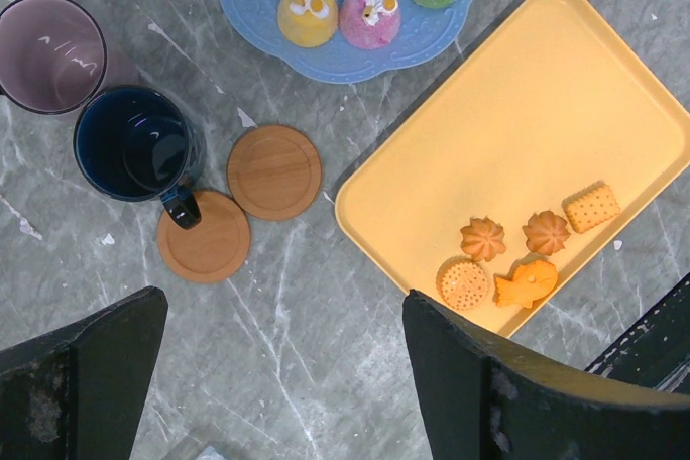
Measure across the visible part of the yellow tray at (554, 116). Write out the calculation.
Real size ≈ 30.8 cm
Opposite edges: (398, 285), (635, 55)
Size in the image = √((635 − 398)² + (285 − 55)²) = 330 px
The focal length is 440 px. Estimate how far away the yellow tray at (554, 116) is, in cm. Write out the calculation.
Depth = focal length × real size / size in the image = 440 × 30.8 / 330 = 41.1 cm
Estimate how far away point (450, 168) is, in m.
0.419
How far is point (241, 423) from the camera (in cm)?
44.3
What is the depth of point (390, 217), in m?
0.423
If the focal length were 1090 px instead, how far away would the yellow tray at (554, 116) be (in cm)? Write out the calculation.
Depth = focal length × real size / size in the image = 1090 × 30.8 / 330 = 101.7 cm
